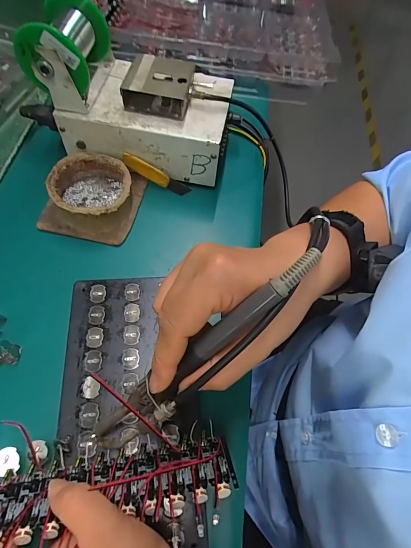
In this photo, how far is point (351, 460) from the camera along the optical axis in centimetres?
19.5

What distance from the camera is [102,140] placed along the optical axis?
36.6cm

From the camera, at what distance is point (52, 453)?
0.815ft

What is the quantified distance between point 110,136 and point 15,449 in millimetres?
301

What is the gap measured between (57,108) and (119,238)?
0.147 metres

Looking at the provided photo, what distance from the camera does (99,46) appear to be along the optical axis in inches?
14.82

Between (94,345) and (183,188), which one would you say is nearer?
(94,345)

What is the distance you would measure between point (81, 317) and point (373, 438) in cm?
24.2

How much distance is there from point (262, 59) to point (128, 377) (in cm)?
46.0

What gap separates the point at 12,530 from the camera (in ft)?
0.682

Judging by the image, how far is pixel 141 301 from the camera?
12.36 inches

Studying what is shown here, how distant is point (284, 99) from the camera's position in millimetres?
491

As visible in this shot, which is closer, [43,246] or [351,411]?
[351,411]

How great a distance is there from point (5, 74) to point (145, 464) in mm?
507

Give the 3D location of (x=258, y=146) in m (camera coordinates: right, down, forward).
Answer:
(0.069, -0.164, 0.432)

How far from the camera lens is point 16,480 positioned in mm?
235

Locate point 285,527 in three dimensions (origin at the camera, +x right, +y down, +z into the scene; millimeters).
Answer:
(76, 240, 318)

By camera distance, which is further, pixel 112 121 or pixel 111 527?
pixel 112 121

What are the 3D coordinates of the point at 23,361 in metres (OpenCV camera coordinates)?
(-0.161, 0.077, 0.297)

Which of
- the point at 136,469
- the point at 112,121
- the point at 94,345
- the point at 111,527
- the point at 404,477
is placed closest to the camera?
the point at 404,477

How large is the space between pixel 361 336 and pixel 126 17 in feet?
1.829

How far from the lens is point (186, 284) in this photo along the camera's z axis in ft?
0.666

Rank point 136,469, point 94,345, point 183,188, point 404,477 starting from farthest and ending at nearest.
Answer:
1. point 183,188
2. point 94,345
3. point 136,469
4. point 404,477
